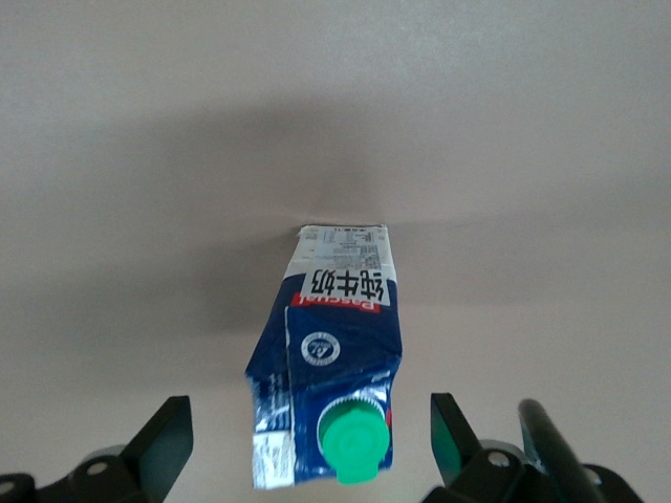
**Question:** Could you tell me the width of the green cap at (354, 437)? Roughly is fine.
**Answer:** Around 3 cm, I'd say.

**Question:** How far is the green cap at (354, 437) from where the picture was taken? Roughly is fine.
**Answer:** Close to 17 cm.

